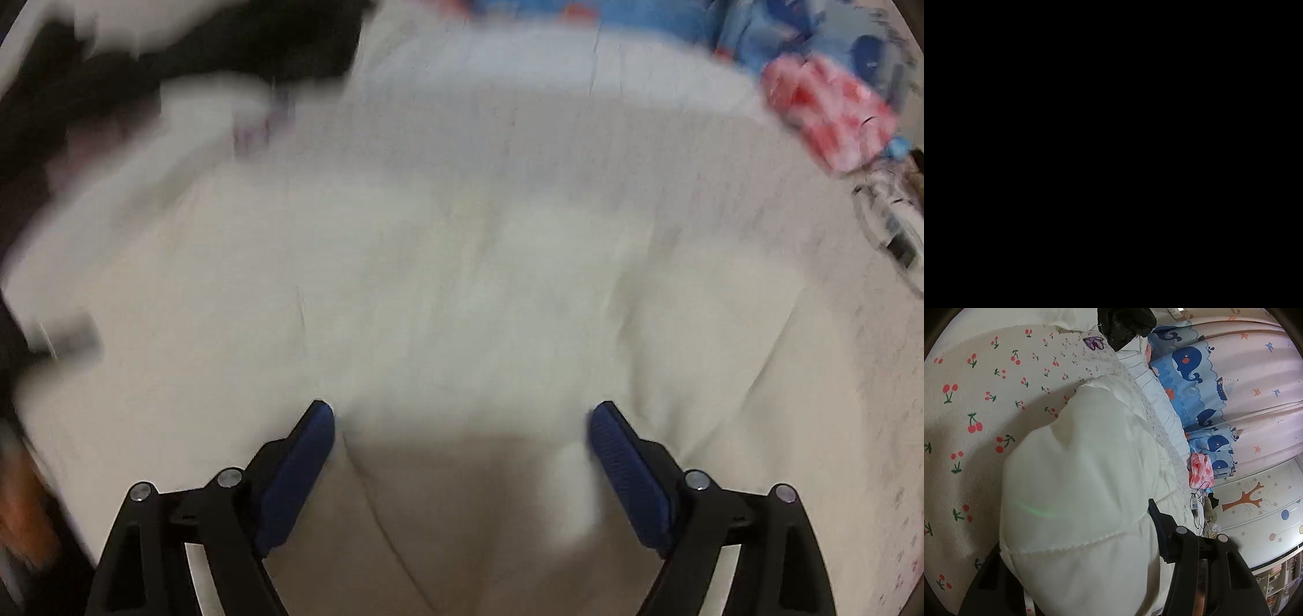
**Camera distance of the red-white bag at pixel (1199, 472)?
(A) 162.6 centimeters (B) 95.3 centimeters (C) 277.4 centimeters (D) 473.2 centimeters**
(B)

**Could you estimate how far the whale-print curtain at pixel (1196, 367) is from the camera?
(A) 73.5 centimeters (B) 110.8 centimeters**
(A)

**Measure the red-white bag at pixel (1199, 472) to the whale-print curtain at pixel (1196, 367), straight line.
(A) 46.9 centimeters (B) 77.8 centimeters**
(B)

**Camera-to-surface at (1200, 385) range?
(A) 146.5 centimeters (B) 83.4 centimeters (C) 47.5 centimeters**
(B)

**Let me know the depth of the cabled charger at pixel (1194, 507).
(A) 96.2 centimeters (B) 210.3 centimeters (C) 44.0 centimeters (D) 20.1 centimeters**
(A)

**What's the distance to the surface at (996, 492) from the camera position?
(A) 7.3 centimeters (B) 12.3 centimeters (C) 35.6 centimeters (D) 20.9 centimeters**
(A)

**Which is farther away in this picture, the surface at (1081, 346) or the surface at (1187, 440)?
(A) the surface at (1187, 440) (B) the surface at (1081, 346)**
(A)

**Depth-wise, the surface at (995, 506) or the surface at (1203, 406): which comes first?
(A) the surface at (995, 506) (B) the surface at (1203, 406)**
(A)

